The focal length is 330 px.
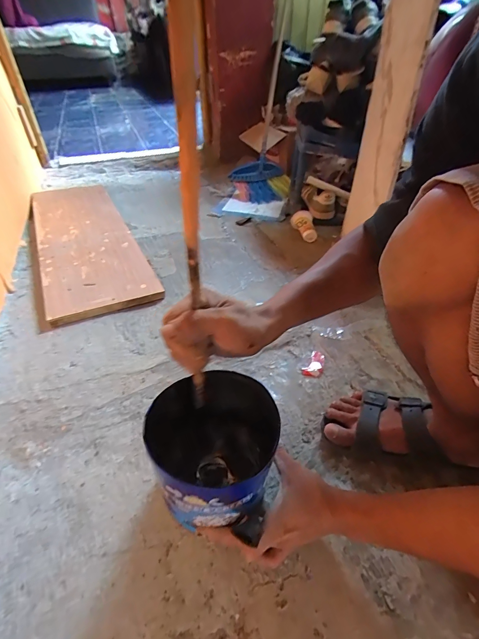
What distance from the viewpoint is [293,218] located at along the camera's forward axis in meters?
1.05

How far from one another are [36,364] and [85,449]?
0.631 ft

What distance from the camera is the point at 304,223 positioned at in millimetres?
1038

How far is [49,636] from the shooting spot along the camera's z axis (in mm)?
351

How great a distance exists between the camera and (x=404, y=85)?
1.924 ft

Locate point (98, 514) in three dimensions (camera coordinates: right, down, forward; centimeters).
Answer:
(-18.8, 26.0, 43.5)

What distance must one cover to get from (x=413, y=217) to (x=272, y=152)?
1310 millimetres

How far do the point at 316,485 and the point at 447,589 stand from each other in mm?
191

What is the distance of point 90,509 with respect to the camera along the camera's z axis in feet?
1.44

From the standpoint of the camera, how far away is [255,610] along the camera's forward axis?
37.1 centimetres

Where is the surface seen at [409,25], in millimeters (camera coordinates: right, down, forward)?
(300, -519, 576)

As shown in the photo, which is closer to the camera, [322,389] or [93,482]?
[93,482]

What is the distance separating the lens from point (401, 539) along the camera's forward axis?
0.32 metres

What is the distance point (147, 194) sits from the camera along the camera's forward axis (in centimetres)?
131.8

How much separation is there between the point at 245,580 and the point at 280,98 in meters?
1.71

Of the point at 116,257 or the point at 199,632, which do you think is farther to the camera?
the point at 116,257

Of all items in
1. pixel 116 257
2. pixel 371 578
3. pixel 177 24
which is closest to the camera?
pixel 177 24

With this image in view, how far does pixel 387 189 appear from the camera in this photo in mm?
664

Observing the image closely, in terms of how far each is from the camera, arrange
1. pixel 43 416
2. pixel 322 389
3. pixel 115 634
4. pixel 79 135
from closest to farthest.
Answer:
pixel 115 634, pixel 43 416, pixel 322 389, pixel 79 135

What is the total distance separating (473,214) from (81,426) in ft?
1.82

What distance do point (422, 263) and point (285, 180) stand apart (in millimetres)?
1224

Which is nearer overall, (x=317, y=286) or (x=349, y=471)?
(x=317, y=286)

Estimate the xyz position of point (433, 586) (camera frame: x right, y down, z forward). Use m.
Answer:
(0.232, 0.318, 0.390)
